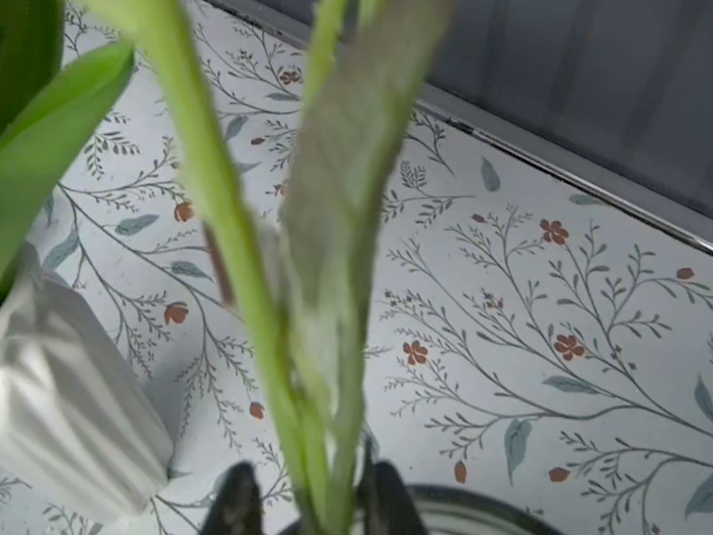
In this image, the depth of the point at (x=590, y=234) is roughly 0.42 m.
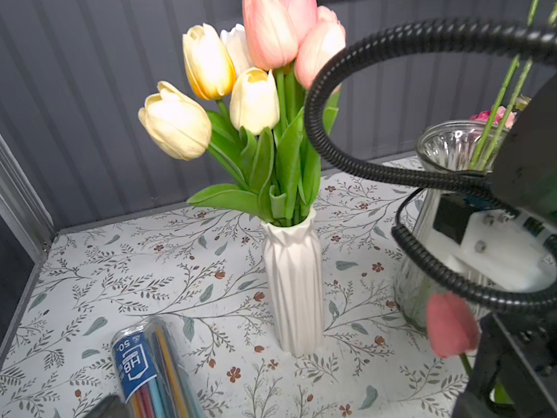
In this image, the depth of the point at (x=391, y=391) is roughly 0.37 m.
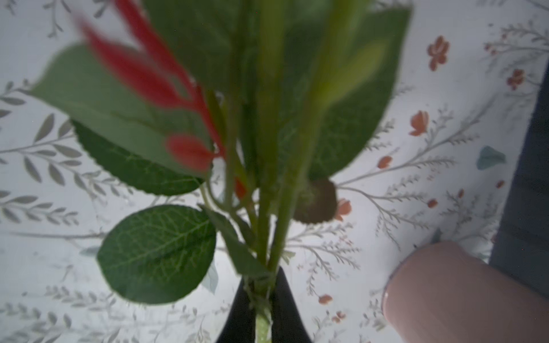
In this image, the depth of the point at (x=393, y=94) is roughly 0.11 m.
